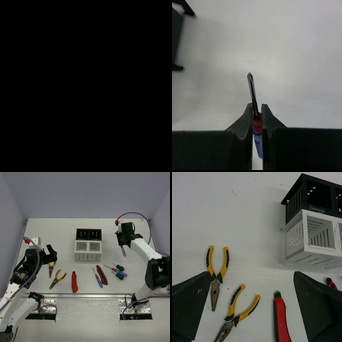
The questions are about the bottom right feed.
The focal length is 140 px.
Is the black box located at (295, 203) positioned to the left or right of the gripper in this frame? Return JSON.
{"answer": "right"}
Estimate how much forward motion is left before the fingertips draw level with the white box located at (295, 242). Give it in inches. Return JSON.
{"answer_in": 6.5}
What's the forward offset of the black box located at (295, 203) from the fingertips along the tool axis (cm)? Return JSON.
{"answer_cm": 28.0}
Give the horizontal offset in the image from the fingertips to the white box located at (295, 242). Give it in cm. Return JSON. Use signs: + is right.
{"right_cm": 10.0}
